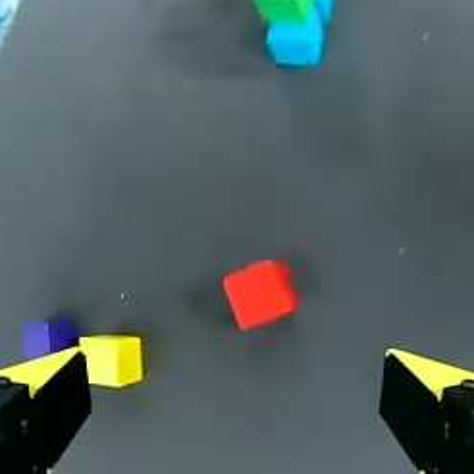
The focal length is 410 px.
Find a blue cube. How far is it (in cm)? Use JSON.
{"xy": [293, 43], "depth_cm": 24.7}
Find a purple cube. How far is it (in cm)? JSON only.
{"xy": [45, 338], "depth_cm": 25.4}
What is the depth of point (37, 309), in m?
0.298
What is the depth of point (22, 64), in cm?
37.7
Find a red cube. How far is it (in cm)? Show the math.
Location: (259, 289)
Edge pixels: (250, 264), (271, 322)
Size in the image = √((271 - 250)² + (322 - 264)²) = 62 px
Real size ≈ 3.4 cm
Distance from the camera = focal length · real size / size in the image = 410 · 3.4 / 62 = 22.5 cm
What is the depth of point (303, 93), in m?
0.266
